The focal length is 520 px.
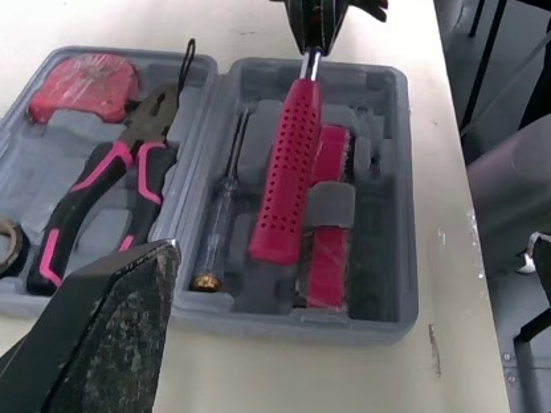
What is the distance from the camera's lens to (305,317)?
22.5 cm

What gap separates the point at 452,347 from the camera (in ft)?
0.76

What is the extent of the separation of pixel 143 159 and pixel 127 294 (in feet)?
0.71

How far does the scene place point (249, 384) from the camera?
225mm

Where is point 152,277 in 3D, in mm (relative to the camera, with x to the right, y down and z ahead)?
(-20, 12, 89)

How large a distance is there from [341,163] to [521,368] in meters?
0.75

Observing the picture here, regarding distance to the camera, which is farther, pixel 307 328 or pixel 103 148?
pixel 103 148

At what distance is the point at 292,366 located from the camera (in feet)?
0.75

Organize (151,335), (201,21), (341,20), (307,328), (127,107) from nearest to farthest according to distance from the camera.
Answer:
(151,335) → (307,328) → (341,20) → (127,107) → (201,21)

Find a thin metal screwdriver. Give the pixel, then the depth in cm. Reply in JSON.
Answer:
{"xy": [224, 184], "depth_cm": 27.9}

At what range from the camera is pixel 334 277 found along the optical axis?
236 millimetres

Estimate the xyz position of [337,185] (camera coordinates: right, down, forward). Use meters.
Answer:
(0.032, -0.010, 0.268)

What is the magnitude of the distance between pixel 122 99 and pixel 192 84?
1.76 inches

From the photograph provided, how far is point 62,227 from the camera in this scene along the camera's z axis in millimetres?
261

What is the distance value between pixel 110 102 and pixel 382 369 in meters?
0.22

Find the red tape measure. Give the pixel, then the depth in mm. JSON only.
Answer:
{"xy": [84, 86], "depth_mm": 332}

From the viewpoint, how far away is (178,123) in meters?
0.31

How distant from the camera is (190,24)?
404 mm

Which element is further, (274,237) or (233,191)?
(233,191)
